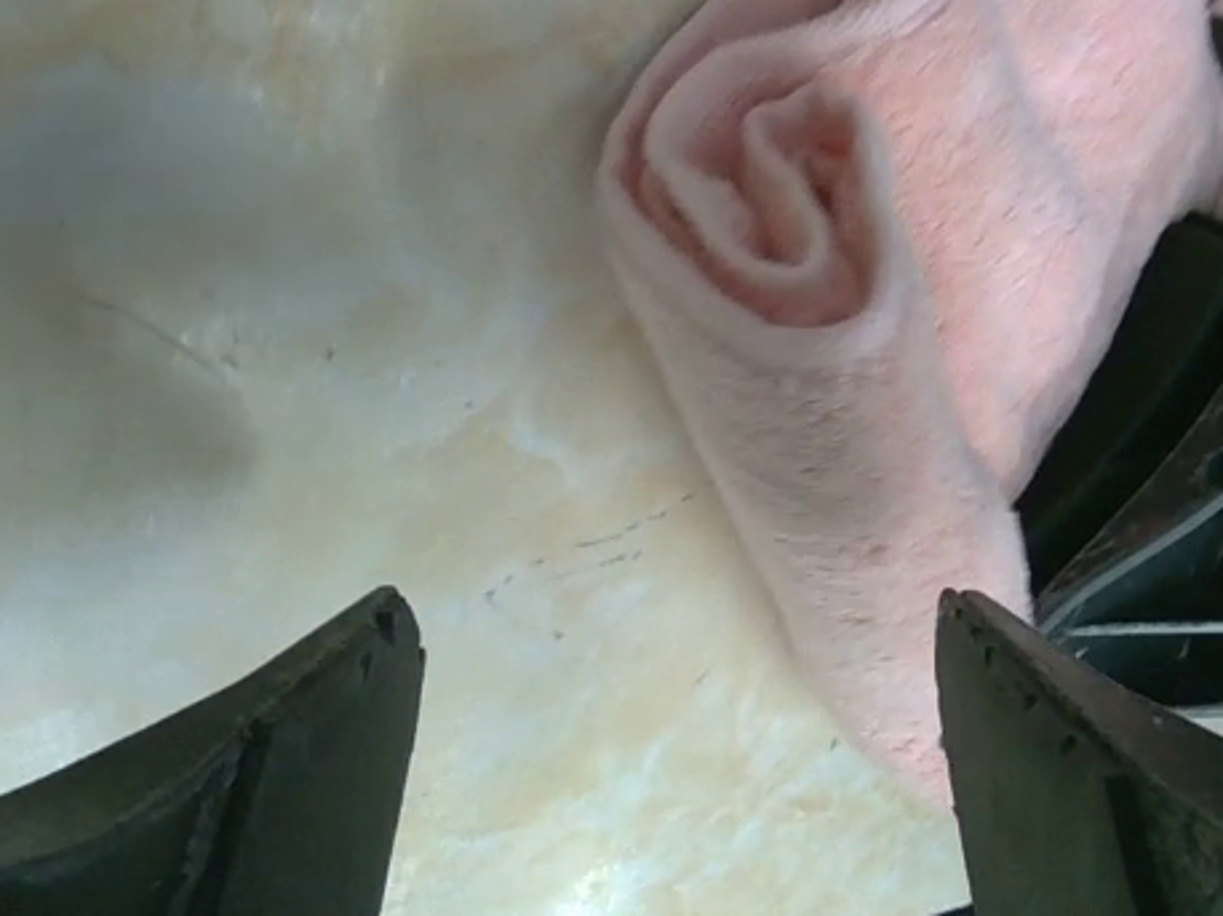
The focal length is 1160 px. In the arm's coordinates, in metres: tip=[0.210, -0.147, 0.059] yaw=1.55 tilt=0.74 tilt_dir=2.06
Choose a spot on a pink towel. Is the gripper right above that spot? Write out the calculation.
Pink towel: pixel (927, 124)
Going straight down, the gripper lands at: (471, 460)
Error right in the image ≈ 0.068 m
Error up in the image ≈ 0.048 m
Image right, in the arm's axes = (cos(yaw), sin(yaw)) = (cos(1.55), sin(1.55)) = (0.021, 1.000)
Image up, in the arm's axes = (-sin(yaw), cos(yaw)) = (-1.000, 0.021)
Move = error right × image right + error up × image up = 0.068 × (0.021, 1.000) + 0.048 × (-1.000, 0.021) = (-0.047, 0.069) m
New position = tip + move = (0.210, -0.147) + (-0.047, 0.069) = (0.163, -0.078) m
Length of the move = √((-0.047)² + 0.069²) = 0.083 m
Lined up (within 0.02 m)? 0.083 ≥ 0.02, so no
